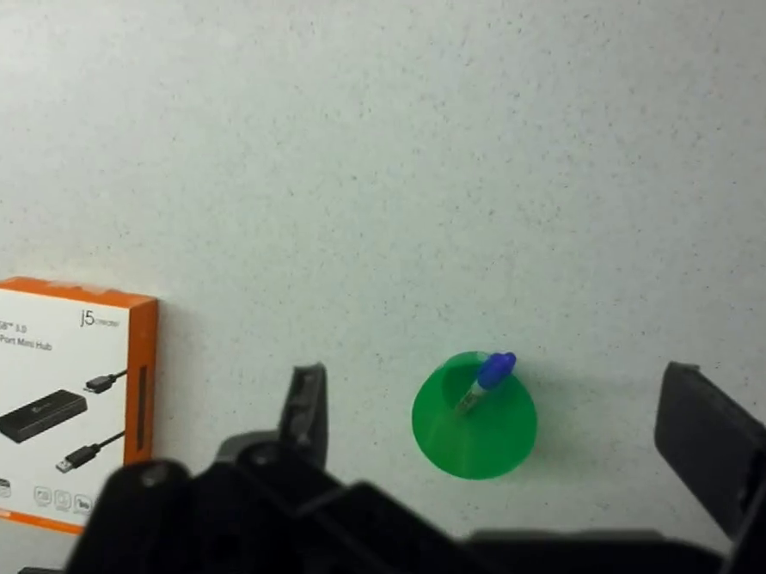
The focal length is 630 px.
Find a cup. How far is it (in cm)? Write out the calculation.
Pixel: (472, 442)
Edges: (448, 358), (497, 477)
Apparent size = √((497 − 448)² + (477 − 358)²) = 129 px
Actual size ≈ 8.2 cm
Depth = focal length × actual size / apparent size = 630 × 8.2 / 129 = 40.0 cm
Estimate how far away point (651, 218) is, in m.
0.432
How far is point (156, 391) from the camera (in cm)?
52.8
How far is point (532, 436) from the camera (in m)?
0.393
